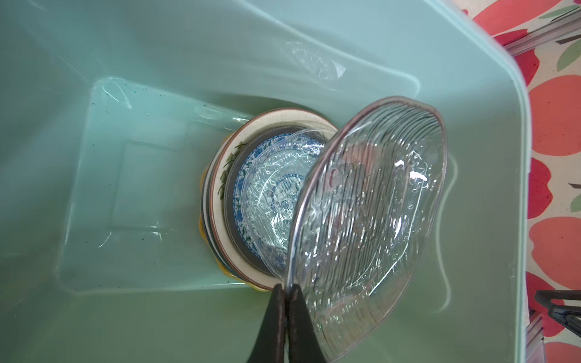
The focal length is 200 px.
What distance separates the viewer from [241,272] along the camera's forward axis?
19.4 cm

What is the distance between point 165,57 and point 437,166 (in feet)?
0.779

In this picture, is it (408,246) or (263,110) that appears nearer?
(408,246)

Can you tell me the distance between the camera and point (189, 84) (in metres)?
0.207

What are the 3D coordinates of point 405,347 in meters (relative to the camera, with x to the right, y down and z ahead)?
(0.108, 0.144, 0.184)

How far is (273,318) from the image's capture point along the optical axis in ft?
0.233

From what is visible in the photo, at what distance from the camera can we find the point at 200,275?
0.769 feet

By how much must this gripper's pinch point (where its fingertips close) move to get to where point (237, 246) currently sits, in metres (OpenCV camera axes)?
(-0.046, 0.011, 0.101)

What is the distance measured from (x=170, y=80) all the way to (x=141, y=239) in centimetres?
15.6

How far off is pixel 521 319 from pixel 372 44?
0.203 m

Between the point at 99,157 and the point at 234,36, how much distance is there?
175 millimetres

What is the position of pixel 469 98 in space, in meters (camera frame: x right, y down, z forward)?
(0.150, -0.060, 0.165)

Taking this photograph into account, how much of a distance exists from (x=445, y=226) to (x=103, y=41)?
31.8 cm

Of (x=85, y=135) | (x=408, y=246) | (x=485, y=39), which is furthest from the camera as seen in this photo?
(x=85, y=135)

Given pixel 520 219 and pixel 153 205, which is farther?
pixel 153 205

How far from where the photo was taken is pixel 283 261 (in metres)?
0.221

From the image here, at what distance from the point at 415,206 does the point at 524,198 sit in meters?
0.070

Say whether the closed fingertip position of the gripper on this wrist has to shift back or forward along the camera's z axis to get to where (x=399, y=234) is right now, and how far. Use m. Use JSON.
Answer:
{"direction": "forward", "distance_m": 0.067}

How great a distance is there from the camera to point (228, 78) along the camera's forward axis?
0.624 feet

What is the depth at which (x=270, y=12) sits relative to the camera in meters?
0.122

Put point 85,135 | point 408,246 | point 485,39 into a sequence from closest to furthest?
point 485,39, point 408,246, point 85,135

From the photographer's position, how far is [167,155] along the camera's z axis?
0.224 metres

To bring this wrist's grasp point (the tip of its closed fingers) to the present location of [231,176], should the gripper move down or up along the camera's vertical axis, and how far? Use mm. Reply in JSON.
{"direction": "up", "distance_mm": 52}

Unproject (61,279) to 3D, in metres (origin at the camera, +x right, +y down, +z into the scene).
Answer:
(-0.206, 0.088, 0.187)

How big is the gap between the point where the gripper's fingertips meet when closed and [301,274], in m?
0.021

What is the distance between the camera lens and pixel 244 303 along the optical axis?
0.753ft

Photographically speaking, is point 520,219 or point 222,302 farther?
point 222,302
